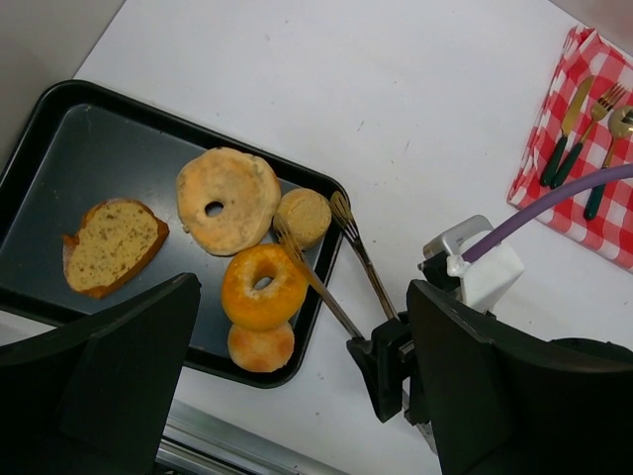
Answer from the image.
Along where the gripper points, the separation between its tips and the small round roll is 19.5 centimeters.
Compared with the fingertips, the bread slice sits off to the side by 19.8 centimeters to the left.
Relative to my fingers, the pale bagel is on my left.
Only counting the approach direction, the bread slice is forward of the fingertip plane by 15.5 centimeters.
